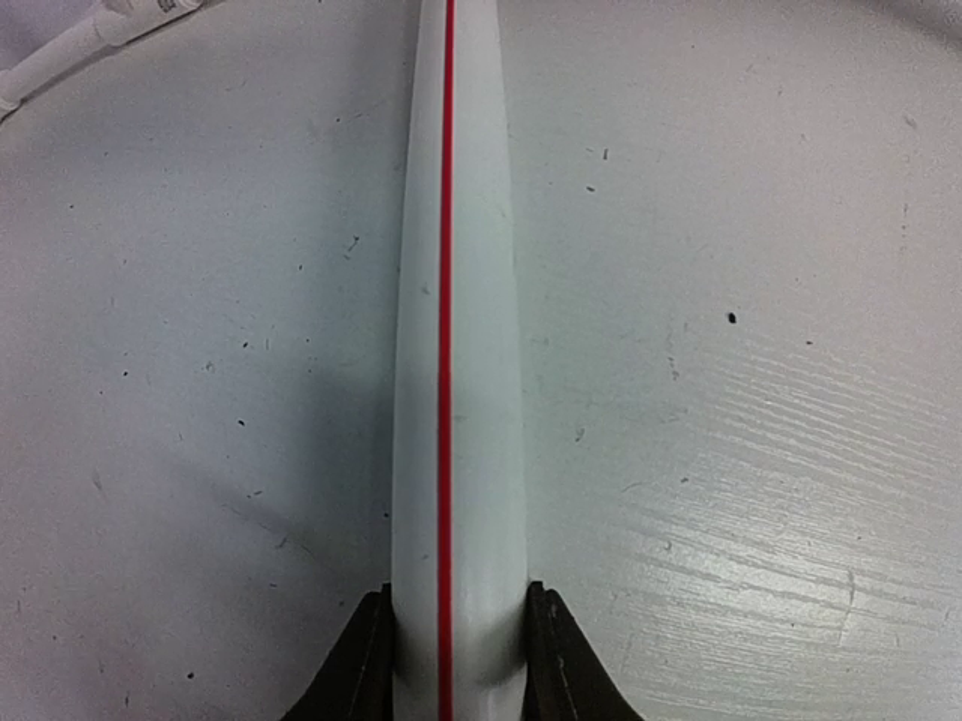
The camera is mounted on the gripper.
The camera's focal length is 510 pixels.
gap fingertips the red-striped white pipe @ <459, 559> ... 11 mm.
